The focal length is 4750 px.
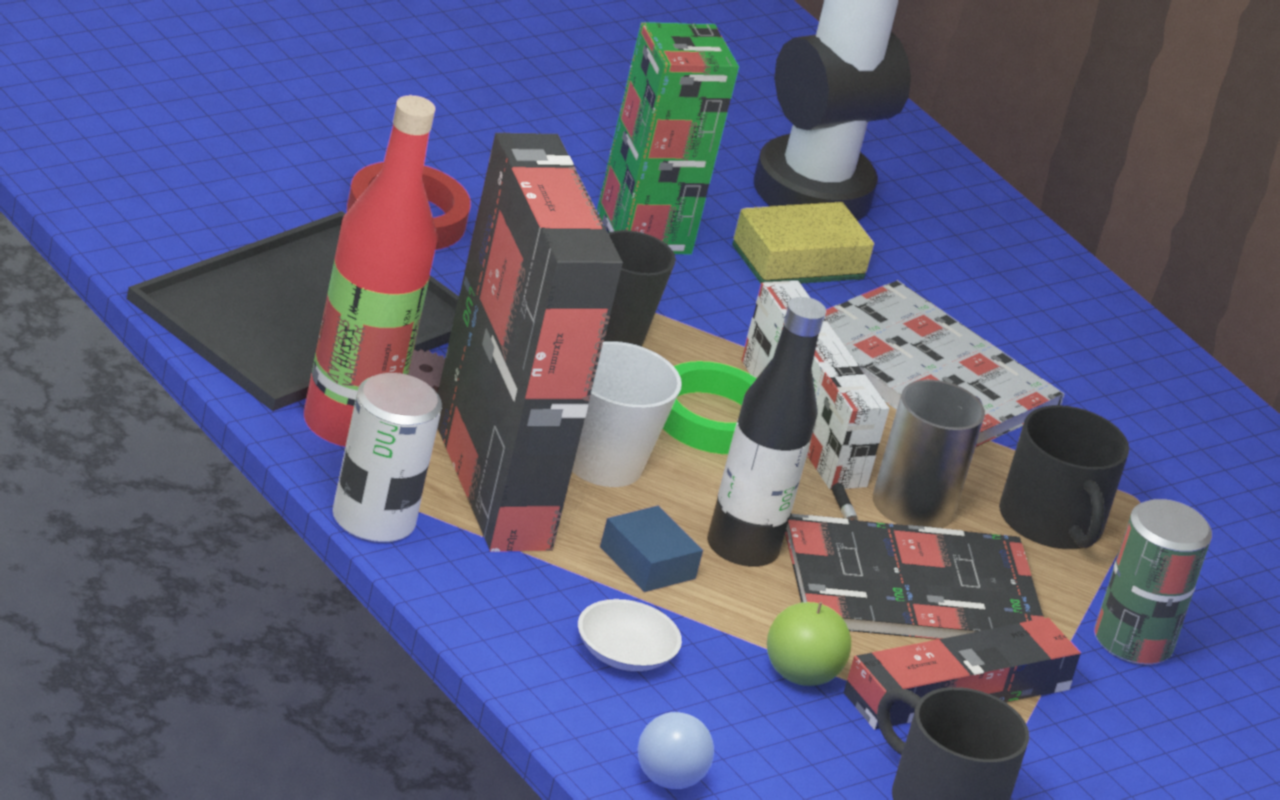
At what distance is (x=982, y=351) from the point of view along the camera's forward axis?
4100mm

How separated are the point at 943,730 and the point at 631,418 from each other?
384 mm

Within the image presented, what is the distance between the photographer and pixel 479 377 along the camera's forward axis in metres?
3.761

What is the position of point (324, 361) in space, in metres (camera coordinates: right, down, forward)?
(-0.251, -0.031, 3.789)

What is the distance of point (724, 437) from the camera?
390.8 cm

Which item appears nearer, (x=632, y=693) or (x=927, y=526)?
(x=632, y=693)

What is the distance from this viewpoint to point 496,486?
12.209ft

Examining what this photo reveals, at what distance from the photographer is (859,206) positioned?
425.2 centimetres

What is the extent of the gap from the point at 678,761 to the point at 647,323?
596 millimetres

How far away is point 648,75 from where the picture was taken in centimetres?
406.9

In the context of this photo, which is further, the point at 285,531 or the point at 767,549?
the point at 285,531

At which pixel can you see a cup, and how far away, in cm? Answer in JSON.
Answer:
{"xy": [624, 414], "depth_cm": 379.1}

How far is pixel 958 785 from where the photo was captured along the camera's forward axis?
3.529 m

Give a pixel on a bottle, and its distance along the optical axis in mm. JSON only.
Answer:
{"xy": [769, 446], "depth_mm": 3728}

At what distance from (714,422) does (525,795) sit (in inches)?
37.37

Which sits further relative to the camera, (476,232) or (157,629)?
(157,629)

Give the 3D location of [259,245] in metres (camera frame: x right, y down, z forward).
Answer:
(-0.321, -0.130, 4.011)

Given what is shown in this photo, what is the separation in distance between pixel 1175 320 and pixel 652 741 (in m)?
0.919

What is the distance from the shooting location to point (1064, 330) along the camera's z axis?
4.188 m
